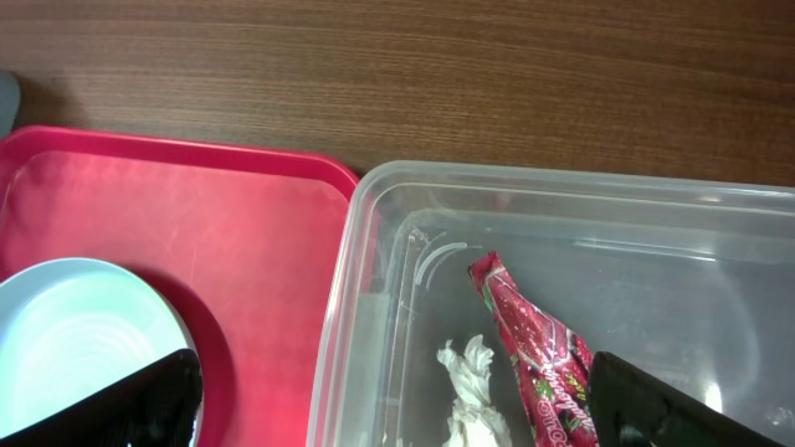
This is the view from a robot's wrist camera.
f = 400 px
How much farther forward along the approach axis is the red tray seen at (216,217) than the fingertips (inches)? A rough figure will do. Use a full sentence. Depth-wise, along the approach, the red tray seen at (216,217) lies in front of the fingers by 7 inches.
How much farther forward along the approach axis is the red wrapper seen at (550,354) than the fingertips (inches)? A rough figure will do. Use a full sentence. Depth-wise, along the approach, the red wrapper seen at (550,354) lies in front of the fingers by 4 inches.
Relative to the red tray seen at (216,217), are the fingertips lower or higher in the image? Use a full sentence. The fingertips are lower in the image.
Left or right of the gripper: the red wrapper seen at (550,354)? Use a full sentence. To reach the red wrapper seen at (550,354), the hand has to go right.
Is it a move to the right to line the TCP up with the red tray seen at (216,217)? No
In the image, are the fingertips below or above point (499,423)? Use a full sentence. In the image, the fingertips are above point (499,423).
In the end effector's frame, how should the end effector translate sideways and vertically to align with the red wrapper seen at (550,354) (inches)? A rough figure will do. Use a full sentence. Aligning the claw with the red wrapper seen at (550,354) in the gripper's frame takes 3 inches right and 3 inches down.
